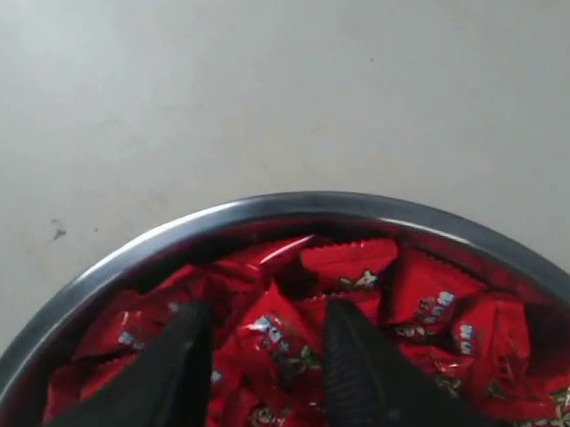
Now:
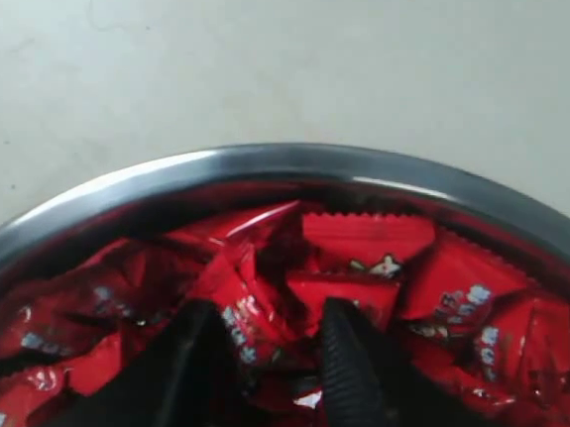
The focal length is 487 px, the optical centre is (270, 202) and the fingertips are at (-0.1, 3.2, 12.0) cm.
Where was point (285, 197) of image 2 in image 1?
[303, 231]
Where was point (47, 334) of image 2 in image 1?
[136, 334]
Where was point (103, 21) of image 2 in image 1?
[165, 101]
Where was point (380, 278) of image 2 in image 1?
[364, 289]
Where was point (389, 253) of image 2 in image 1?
[367, 268]
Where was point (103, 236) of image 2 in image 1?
[172, 264]
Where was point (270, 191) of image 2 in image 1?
[291, 226]
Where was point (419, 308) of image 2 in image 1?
[402, 312]
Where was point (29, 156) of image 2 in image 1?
[107, 206]
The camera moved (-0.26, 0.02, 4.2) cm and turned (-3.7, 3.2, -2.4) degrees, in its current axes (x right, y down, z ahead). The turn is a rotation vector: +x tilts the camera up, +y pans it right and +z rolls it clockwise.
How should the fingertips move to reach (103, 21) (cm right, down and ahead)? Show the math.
In image 1: (165, 101)
Lens distortion: small
Without the rotation = (165, 101) rotated by (3.7, -3.2, 2.4) degrees = (139, 61)
Disparity in y = 61 - 21 = 40 px
Pixels from centre = 61 - 202 = -141 px
Depth = (focal length × move down - pixels from centre × move ahead) / disparity = (487 × 0.02 - (-141) × 4.2) / 40 = (9.74 - (-592.2)) / 40 = 601.94 / 40 = 15.0 cm
Right of the camera = (x - centre x) × depth / focal length = (103 - 270) × 15.0 / 487 = -5.1 cm
Down from the camera = (y - centre y) × depth / focal length = (21 - 202) × 15.0 / 487 = -5.6 cm
Offset = (right, down, depth) - fingertips = (-5.1, -5.6, 15.0) - (-0.1, 3.2, 12.0) = (-5.0, -8.8, 3.0) cm
Between the fingers? no
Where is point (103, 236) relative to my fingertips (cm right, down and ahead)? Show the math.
In image 1: (172, 264)
Lens distortion: small
Without the rotation = (172, 264) rotated by (3.7, -3.2, 2.4) degrees = (142, 228)
Disparity in x = 142 - 103 = 39 px
Pixels from centre = 142 - 270 = -128 px
Depth = (focal length × move right - pixels from centre × move ahead) / disparity = (487 × (-0.26) - (-128) × 4.2) / 39 = (-126.62 - (-537.6)) / 39 = 410.98 / 39 = 10.5 cm
Right of the camera = (x - centre x) × depth / focal length = (103 - 270) × 10.5 / 487 = -3.6 cm
Down from the camera = (y - centre y) × depth / focal length = (236 - 202) × 10.5 / 487 = 0.7 cm
Offset = (right, down, depth) - fingertips = (-3.6, 0.7, 10.5) - (-0.1, 3.2, 12.0) = (-3.5, -2.5, -1.5) cm
Between the fingers? no
